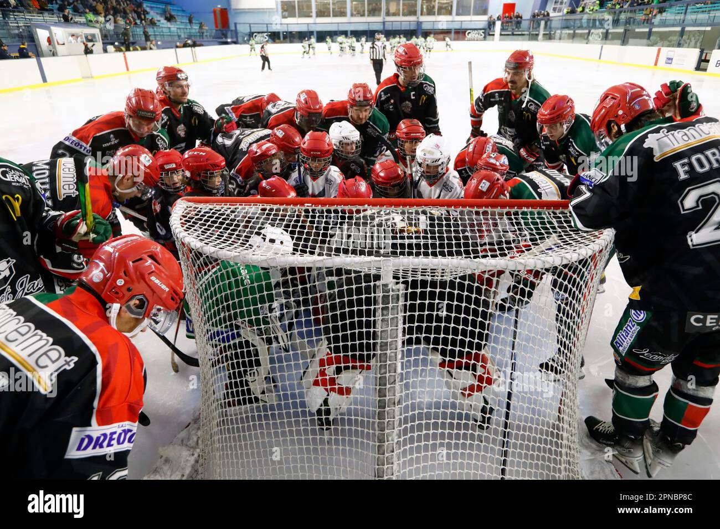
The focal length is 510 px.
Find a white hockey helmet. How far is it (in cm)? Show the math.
Pixel: (432, 158)
Endpoints: (428, 183), (436, 134)
Size in the image = √((436 − 428)² + (183 − 134)²) = 50 px
Real size ≈ 30.0 cm
Depth = focal length × real size ÷ size in the image = 510 × 30.0 ÷ 50 = 306.0 cm
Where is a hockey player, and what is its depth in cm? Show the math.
Pixel: (99, 187)
Endpoints: (47, 201), (157, 165)
Size in the image = √((157 − 47)² + (201 − 165)²) = 116 px
Real size ≈ 59.1 cm
Depth = focal length × real size ÷ size in the image = 510 × 59.1 ÷ 116 = 259.8 cm
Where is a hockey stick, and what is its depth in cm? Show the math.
Pixel: (508, 399)
Endpoints: (503, 478), (517, 309)
Size in the image = √((517 − 503)² + (478 − 309)²) = 170 px
Real size ≈ 72.8 cm
Depth = focal length × real size ÷ size in the image = 510 × 72.8 ÷ 170 = 218.4 cm
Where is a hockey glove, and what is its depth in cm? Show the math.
Pixel: (80, 228)
Endpoints: (56, 224), (112, 232)
Size in the image = √((112 − 56)² + (232 − 224)²) = 57 px
Real size ≈ 25.5 cm
Depth = focal length × real size ÷ size in the image = 510 × 25.5 ÷ 57 = 228.2 cm
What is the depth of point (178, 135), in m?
4.28
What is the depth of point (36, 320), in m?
1.51
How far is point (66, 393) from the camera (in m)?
1.45
